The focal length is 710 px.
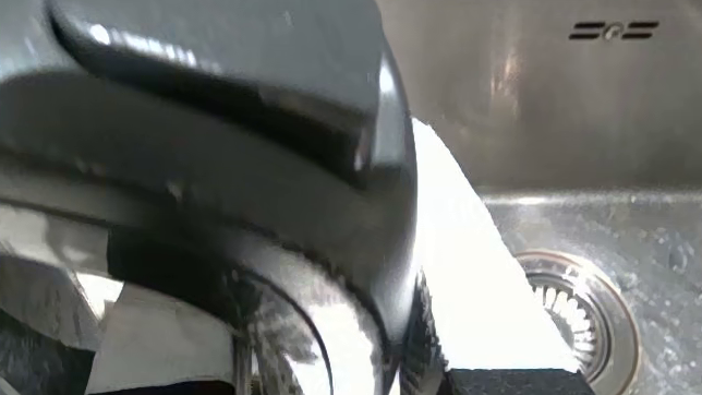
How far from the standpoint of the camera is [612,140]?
50.0 cm

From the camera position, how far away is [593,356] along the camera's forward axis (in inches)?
19.97

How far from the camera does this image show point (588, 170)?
533mm

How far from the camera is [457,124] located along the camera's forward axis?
46.6 centimetres

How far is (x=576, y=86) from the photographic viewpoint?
447 millimetres

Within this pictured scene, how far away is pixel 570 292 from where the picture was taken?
524 millimetres

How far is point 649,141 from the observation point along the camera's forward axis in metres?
0.507

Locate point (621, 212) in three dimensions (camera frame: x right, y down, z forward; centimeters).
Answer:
(19.7, 1.1, 55.9)

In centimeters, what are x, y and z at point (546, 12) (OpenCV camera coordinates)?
(10.1, -9.8, 39.0)

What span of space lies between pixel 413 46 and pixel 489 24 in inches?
1.62

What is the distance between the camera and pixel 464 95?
0.442 meters

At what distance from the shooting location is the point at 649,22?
40.5cm

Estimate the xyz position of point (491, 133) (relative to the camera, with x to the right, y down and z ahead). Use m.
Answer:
(0.089, -0.042, 0.480)
